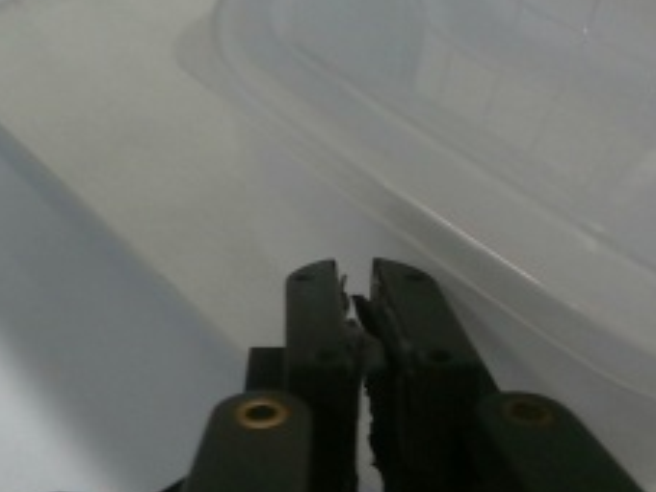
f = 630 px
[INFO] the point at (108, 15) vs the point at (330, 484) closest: point at (330, 484)
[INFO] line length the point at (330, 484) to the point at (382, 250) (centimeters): 4.7
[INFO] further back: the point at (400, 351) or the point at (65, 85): point at (65, 85)
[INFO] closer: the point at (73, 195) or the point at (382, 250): point at (382, 250)
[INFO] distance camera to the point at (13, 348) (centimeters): 16.8
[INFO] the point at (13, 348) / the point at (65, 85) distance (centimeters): 9.4
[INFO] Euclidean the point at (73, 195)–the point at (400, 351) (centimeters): 13.8
